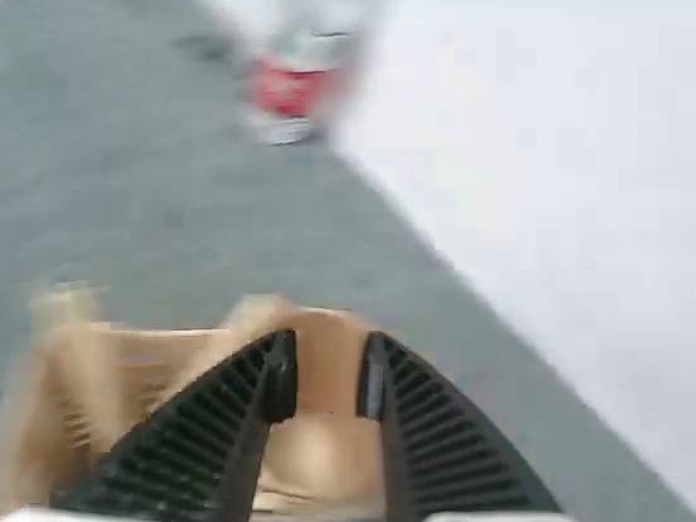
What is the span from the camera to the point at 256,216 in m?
0.537

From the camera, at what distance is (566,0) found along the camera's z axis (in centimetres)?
39.9

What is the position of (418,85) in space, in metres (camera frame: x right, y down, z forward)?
(0.064, -0.157, 0.510)

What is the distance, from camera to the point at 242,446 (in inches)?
3.81

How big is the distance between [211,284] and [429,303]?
7.69 inches

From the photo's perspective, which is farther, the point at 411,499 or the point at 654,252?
the point at 654,252

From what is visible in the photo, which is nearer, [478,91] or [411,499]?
[411,499]

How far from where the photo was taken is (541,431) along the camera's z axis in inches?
18.13

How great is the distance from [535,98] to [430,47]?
10.4 cm

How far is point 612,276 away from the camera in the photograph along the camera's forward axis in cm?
45.2

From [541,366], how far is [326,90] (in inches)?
13.38

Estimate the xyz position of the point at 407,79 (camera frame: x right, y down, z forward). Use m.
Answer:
(0.054, -0.165, 0.516)

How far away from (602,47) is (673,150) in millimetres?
85

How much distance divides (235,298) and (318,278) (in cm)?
7.9

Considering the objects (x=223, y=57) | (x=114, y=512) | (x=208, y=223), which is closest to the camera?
(x=114, y=512)

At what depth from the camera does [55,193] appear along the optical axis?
1.620 feet

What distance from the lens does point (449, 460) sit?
0.301 ft

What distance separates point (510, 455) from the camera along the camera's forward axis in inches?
3.69

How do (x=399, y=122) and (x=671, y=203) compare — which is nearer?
(x=671, y=203)

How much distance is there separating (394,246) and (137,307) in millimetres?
245

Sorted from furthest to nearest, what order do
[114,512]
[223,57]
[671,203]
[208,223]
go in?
[223,57]
[208,223]
[671,203]
[114,512]

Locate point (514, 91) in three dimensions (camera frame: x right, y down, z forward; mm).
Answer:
(131, -134, 451)

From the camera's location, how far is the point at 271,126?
0.577 m
